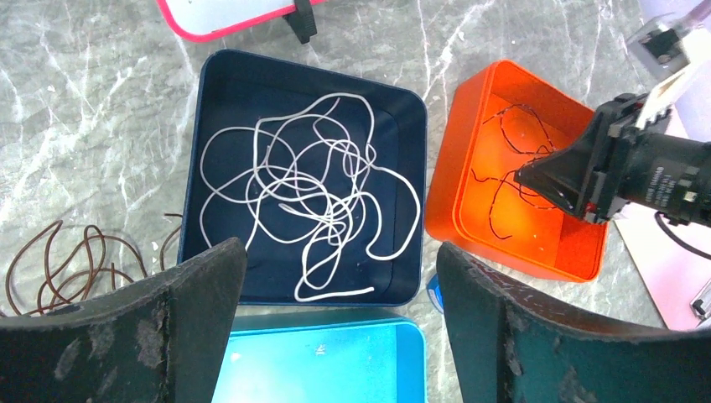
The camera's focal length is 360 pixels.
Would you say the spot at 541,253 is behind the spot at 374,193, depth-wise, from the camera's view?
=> Yep
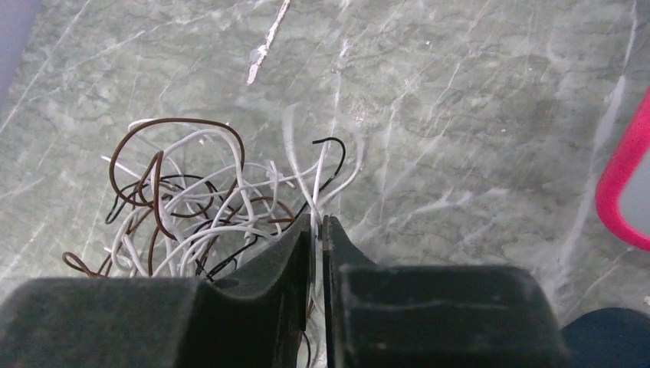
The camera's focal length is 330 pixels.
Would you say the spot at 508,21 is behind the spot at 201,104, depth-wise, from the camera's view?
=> Nope
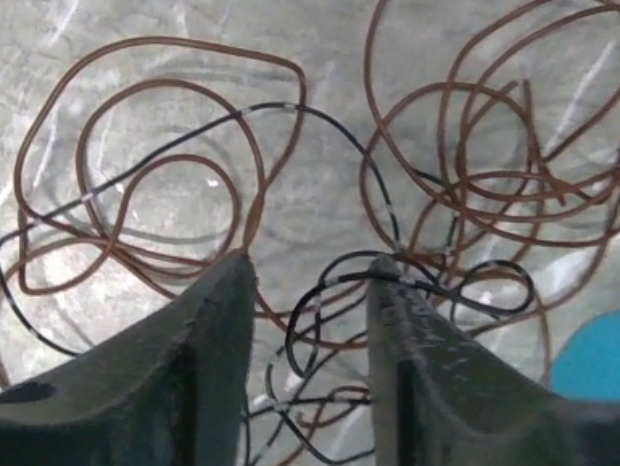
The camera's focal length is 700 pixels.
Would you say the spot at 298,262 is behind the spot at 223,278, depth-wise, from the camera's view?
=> Yep
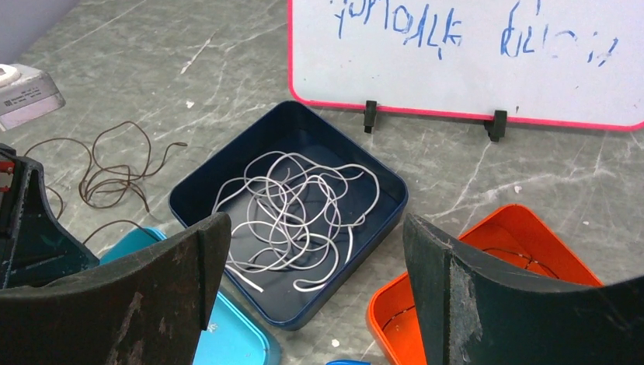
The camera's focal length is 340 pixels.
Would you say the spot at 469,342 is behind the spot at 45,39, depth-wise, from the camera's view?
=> Nope
